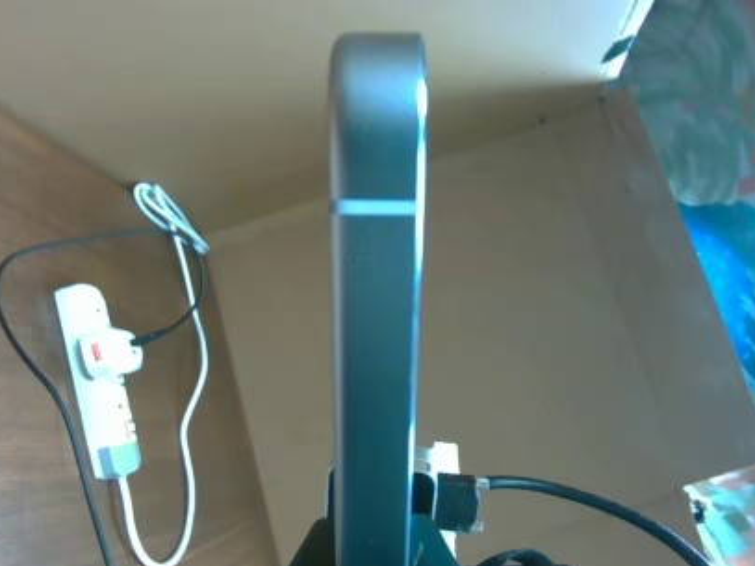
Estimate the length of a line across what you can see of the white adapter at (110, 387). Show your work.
Physical size: about 20.1 cm
Edge pixels: (90, 287), (128, 474)
Size in pixels = sqrt((128 - 90)^2 + (474 - 287)^2) = 191 px
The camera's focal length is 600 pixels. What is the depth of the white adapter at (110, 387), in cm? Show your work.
Depth = focal length * physical size / size in pixels = 600 * 20.1 / 191 = 63.1 cm
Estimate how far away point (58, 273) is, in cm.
63.8
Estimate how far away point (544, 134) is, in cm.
97.8
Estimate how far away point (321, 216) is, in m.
1.036
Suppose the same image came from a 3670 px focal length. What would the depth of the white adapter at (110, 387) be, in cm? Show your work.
Depth = focal length * physical size / size in pixels = 3670 * 20.1 / 191 = 386.2 cm
